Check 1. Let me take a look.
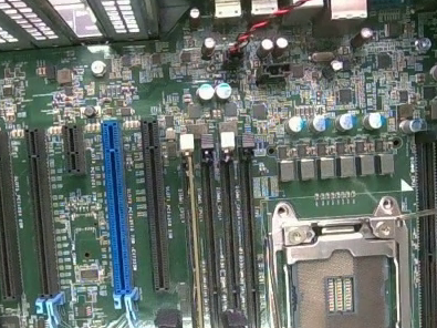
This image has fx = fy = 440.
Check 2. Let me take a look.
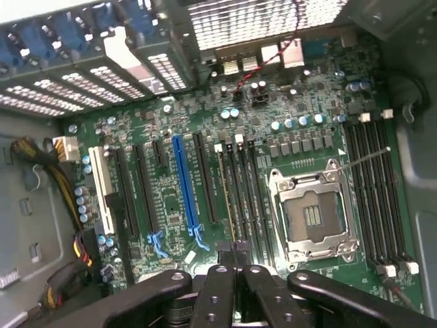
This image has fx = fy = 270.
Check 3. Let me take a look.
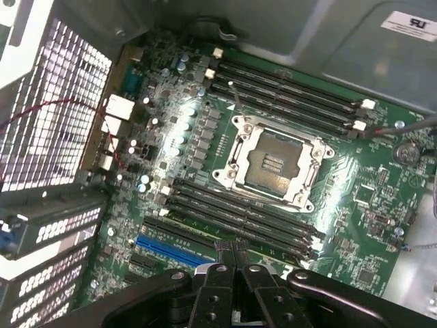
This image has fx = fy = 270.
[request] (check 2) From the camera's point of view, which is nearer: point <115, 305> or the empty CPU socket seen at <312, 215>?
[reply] Point <115, 305>.
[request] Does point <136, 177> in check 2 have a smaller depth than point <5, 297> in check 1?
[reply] No.
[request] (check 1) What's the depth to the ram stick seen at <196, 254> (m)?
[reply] 0.231 m.
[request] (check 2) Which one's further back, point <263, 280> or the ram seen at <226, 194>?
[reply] The ram seen at <226, 194>.
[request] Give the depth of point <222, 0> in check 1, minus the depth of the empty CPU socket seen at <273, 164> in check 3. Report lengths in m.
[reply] -0.041 m.
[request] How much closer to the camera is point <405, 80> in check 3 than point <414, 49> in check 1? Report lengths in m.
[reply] 0.036 m.
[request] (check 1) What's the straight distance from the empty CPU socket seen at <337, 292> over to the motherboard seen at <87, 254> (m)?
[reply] 0.137 m.
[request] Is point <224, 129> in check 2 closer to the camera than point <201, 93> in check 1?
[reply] No.
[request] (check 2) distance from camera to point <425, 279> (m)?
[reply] 0.253 m.
